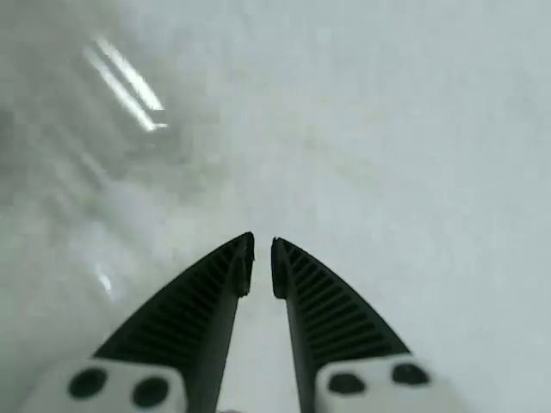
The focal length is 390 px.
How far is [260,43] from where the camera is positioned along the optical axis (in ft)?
0.51

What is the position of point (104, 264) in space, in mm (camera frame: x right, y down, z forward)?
(-83, 27, 181)

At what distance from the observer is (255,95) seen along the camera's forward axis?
161 mm

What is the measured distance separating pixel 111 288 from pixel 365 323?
5.32 inches

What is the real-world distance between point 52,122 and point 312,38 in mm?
113

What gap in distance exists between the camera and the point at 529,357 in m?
0.20

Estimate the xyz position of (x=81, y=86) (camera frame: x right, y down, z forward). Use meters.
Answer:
(-0.082, -0.049, 0.159)

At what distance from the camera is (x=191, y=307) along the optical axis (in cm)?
10.0

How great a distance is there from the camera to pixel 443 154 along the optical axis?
16.8 centimetres

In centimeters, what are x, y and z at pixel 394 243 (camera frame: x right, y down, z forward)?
(5.2, 1.7, 18.0)

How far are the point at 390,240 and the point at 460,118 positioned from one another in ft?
0.20

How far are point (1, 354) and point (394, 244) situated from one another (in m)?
0.20

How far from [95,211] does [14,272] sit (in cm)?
5.1

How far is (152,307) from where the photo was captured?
9.8cm

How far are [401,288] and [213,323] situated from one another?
11.7 centimetres

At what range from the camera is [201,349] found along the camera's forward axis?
8.9 centimetres

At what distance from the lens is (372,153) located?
16.8 centimetres

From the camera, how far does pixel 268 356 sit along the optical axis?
197 millimetres
